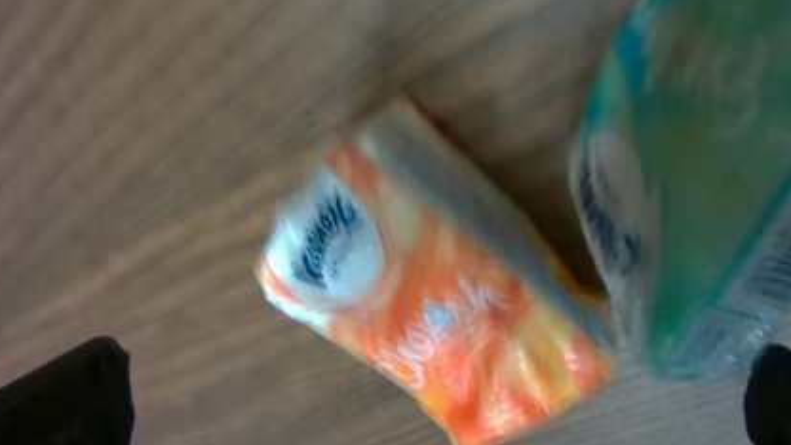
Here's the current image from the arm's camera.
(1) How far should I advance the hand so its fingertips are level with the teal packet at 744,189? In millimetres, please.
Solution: 11 millimetres
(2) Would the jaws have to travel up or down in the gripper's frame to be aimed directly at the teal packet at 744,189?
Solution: up
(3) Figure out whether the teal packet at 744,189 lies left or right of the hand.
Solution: right
